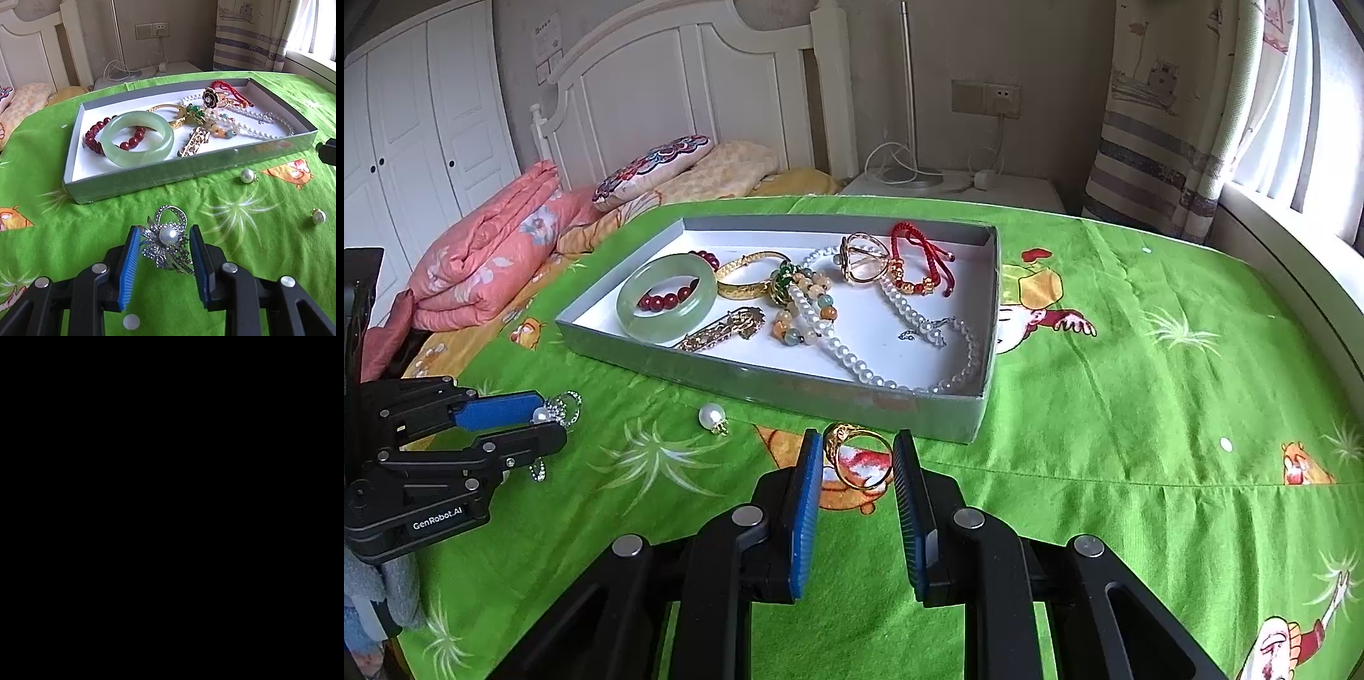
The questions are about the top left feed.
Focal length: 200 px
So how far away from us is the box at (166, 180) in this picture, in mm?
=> Estimated at 176 mm.
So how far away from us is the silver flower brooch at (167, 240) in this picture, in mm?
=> Estimated at 107 mm.
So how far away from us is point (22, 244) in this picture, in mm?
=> Estimated at 138 mm.
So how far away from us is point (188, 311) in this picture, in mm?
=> Estimated at 103 mm.
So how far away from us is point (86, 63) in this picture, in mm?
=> Estimated at 815 mm.
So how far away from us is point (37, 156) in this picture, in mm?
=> Estimated at 233 mm.
